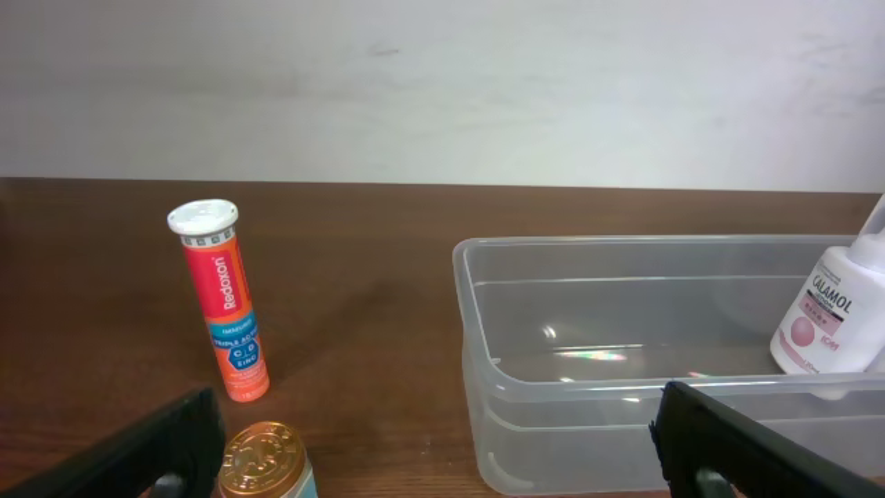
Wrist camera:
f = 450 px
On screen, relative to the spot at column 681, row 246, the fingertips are lower.
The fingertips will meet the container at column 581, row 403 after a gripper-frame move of 0.06 m right, 0.08 m down and 0.09 m forward.
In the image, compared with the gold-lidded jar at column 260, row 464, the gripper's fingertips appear higher.
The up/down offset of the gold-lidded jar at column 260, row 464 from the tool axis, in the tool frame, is 0.11 m down.
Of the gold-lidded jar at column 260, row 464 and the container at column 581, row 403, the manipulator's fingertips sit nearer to the container.
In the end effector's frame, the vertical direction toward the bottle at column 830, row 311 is down.
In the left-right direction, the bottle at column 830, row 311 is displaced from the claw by 0.25 m right.
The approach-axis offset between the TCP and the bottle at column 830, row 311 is 0.17 m.
